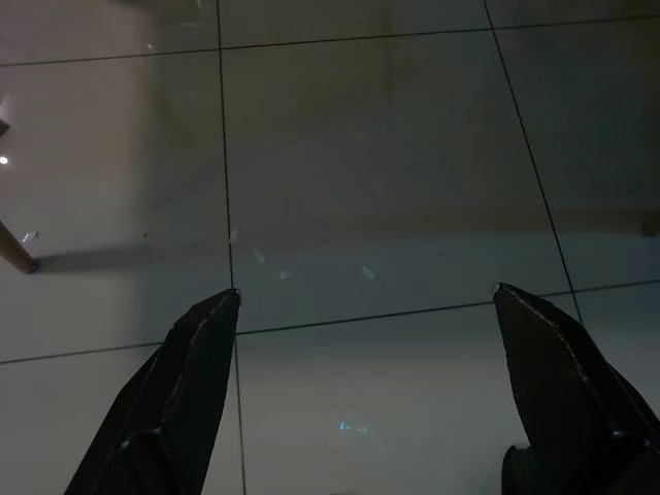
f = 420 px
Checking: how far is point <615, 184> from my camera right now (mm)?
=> 827 millimetres
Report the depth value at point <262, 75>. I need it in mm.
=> 855 millimetres
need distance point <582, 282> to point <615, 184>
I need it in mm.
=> 222 millimetres
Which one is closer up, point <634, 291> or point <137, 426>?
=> point <137, 426>
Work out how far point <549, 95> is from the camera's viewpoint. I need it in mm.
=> 877 millimetres
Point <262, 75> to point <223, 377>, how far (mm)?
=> 853 millimetres
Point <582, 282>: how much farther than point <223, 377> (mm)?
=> 673 millimetres
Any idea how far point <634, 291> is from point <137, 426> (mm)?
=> 925 millimetres
